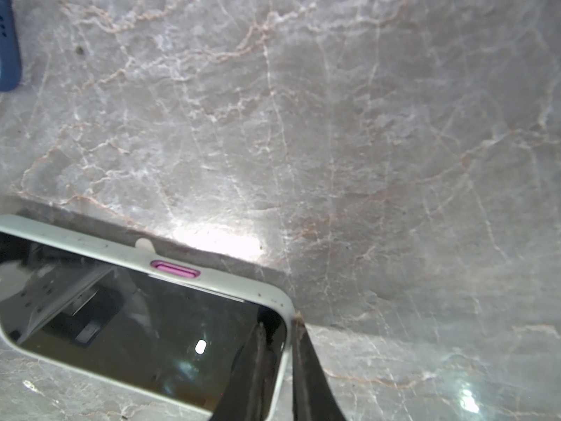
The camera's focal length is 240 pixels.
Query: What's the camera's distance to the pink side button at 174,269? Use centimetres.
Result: 10
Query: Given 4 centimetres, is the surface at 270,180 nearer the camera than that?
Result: No
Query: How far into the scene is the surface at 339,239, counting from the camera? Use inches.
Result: 4
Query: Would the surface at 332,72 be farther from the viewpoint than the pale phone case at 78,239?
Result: No
